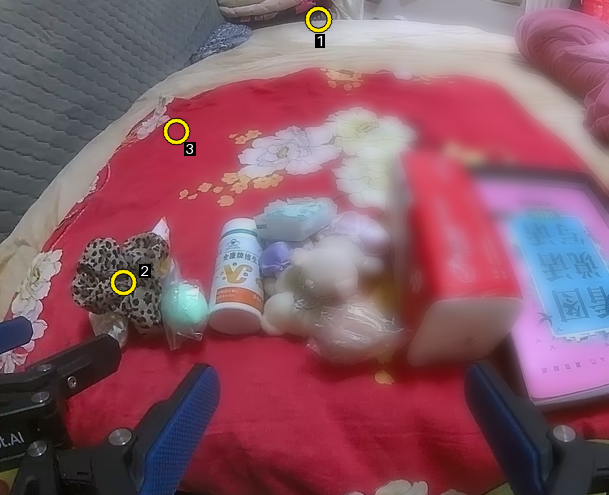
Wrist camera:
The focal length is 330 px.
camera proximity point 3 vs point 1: point 3
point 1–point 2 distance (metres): 1.965
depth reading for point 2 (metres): 0.272
